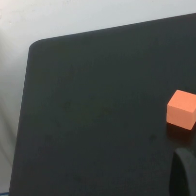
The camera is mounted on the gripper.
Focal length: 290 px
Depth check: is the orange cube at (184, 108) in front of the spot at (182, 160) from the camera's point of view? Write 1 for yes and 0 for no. 0
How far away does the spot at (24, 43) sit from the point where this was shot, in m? 0.755 m.
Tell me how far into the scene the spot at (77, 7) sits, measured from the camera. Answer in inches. 27.7 in.
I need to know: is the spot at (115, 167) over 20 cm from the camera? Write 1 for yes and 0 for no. 1
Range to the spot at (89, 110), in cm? 51.5 cm.
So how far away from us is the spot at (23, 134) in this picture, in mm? 489 mm.
